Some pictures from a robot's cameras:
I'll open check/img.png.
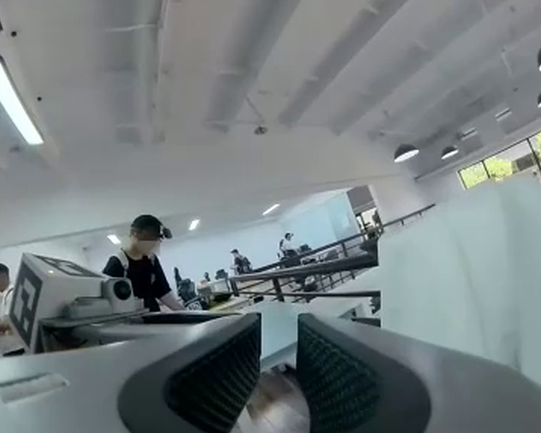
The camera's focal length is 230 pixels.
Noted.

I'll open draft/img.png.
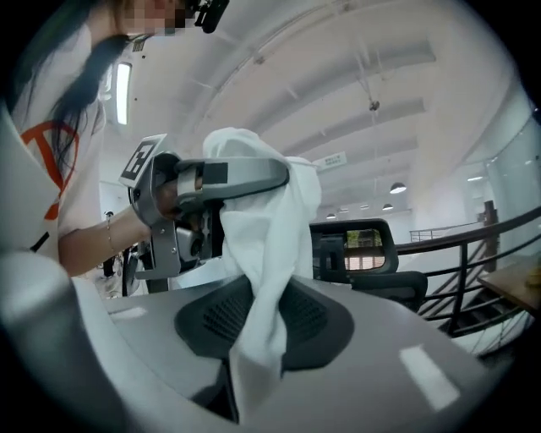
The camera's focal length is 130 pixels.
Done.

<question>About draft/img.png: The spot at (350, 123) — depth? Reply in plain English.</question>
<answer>It's 2.5 meters away.</answer>
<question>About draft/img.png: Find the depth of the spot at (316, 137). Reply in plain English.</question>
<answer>Roughly 3.1 meters from the viewpoint.</answer>
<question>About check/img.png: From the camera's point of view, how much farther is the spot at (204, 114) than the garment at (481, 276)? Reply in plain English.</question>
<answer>Something like 3.4 meters.</answer>
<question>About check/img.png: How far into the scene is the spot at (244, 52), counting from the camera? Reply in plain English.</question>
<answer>Looks like 2.6 meters.</answer>
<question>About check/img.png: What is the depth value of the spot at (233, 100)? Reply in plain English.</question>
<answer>Looks like 3.4 meters.</answer>
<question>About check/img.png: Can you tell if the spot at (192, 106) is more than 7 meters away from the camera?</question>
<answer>No.</answer>
